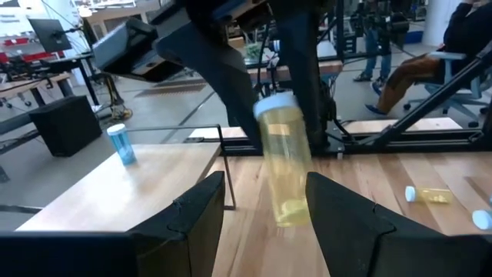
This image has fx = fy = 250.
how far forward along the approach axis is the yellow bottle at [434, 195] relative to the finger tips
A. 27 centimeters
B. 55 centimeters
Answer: A
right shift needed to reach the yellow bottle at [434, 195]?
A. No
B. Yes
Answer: B
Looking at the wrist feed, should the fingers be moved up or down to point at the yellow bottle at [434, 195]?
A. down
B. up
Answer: A
